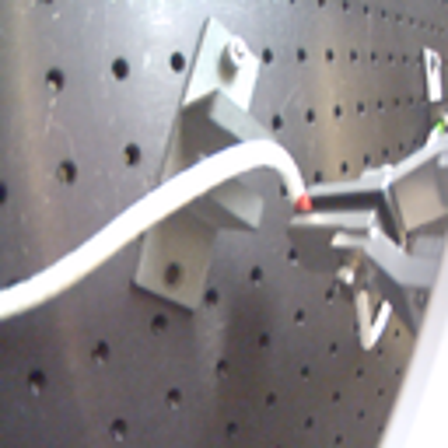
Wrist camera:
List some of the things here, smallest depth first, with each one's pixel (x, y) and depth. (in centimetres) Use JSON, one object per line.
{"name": "gray mounting bracket", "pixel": [176, 253], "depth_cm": 13.9}
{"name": "metal screw", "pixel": [236, 50], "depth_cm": 15.0}

